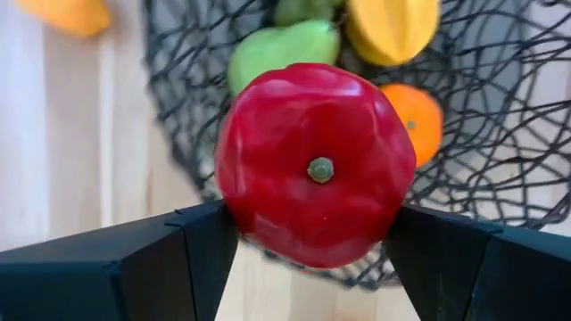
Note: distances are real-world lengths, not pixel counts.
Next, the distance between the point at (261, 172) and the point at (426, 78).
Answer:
About 10.3 inches
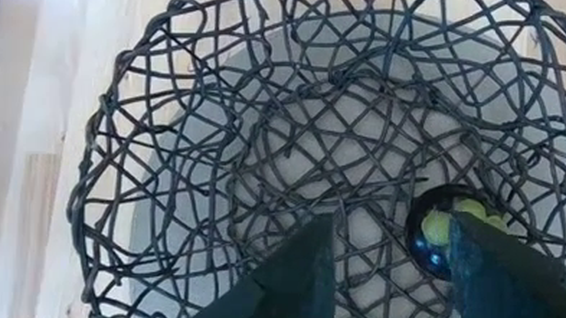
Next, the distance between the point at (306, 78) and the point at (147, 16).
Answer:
About 6.3 inches
